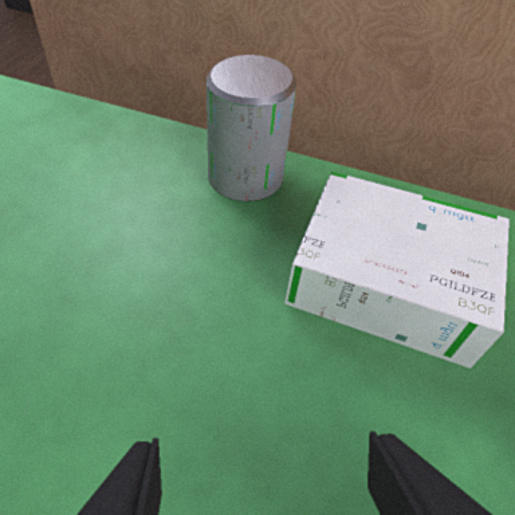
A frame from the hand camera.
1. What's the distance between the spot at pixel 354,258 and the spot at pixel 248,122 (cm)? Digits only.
13.6
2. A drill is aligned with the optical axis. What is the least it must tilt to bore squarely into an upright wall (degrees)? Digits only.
50
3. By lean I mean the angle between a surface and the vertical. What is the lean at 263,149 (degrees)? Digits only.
0
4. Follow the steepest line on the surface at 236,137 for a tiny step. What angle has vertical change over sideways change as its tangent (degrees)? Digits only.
90
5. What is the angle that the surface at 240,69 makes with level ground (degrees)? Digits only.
0
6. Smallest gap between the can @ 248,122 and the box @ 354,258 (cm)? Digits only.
4.8
